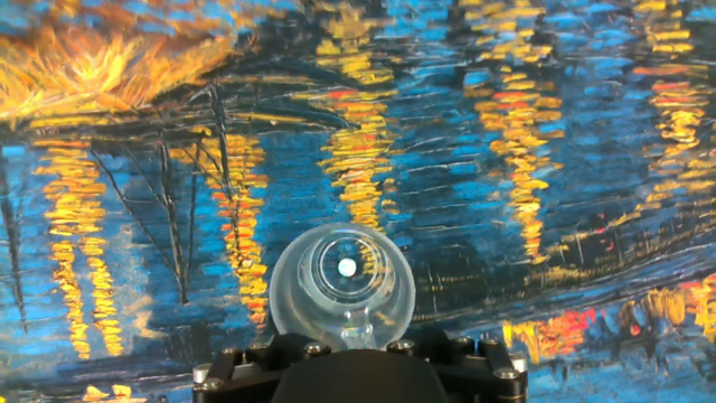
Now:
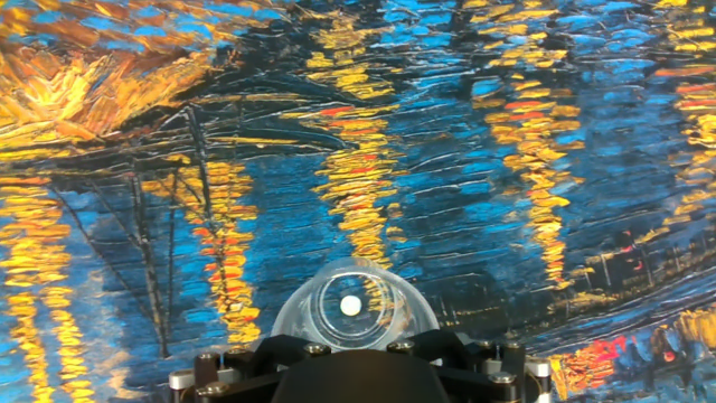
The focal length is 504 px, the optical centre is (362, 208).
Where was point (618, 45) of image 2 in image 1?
[599, 44]
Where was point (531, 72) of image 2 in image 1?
[519, 65]
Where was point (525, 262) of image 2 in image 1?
[505, 237]
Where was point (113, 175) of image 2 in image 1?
[145, 142]
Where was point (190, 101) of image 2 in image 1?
[213, 80]
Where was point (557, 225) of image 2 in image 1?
[536, 206]
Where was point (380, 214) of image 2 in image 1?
[377, 188]
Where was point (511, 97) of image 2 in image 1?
[499, 88]
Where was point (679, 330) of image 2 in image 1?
[646, 307]
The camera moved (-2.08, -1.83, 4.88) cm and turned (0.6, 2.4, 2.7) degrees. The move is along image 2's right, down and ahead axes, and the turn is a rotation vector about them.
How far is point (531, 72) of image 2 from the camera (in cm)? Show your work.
In image 1: (519, 65)
Lens distortion: small
Without the rotation = (519, 65) rotated by (-0.6, -2.4, -2.7) degrees = (489, 66)
Disparity in x = 489 - 531 = -42 px
Pixels from centre = 489 - 362 = 127 px
Depth = (focal length * move right - pixels from centre * move ahead) / disparity = (504 * (-2.08) - 127 * 4.88) / (-42) = (-1048.32 - 619.76) / (-42) = -1668.08 / (-42) = 39.7 cm
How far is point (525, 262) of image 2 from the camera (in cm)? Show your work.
In image 1: (505, 237)
Lens distortion: small
Without the rotation = (505, 237) rotated by (-0.6, -2.4, -2.7) degrees = (484, 236)
Disparity in x = 484 - 525 = -41 px
Pixels from centre = 484 - 362 = 122 px
Depth = (focal length * move right - pixels from centre * move ahead) / disparity = (504 * (-2.08) - 122 * 4.88) / (-41) = (-1048.32 - 595.36) / (-41) = -1643.68 / (-41) = 40.1 cm
